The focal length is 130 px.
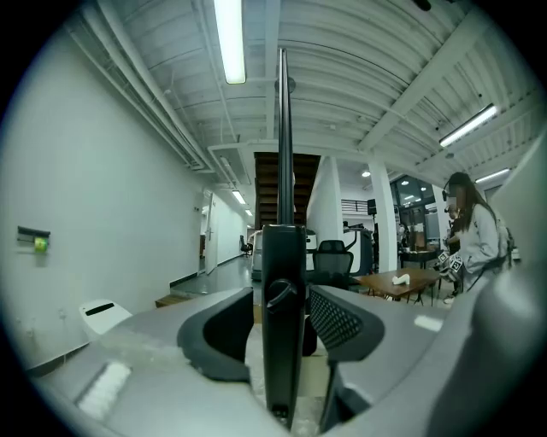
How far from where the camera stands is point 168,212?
1769 millimetres

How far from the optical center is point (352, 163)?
2.56 meters

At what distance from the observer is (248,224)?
13.627ft

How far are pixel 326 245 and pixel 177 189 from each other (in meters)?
2.61

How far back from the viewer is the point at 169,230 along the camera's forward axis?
179.2 centimetres

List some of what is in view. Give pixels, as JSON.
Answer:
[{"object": "person", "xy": [470, 235]}]

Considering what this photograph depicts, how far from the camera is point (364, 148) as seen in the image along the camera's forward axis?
188.6 centimetres

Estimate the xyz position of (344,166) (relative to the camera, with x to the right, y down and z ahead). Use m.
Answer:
(1.648, -1.273, 2.724)

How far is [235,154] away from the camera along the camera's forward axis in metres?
2.33

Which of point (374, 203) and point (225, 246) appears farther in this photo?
point (225, 246)

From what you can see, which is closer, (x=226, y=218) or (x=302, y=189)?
(x=302, y=189)

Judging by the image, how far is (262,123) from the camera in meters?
1.73

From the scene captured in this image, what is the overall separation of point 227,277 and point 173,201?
73.90 inches

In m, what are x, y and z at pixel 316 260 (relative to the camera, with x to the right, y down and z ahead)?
(0.533, 0.527, 1.587)

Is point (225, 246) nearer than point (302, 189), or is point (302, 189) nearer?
point (302, 189)

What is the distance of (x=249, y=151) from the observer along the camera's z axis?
2.05 meters

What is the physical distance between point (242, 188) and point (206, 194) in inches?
40.19

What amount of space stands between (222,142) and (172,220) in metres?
1.66
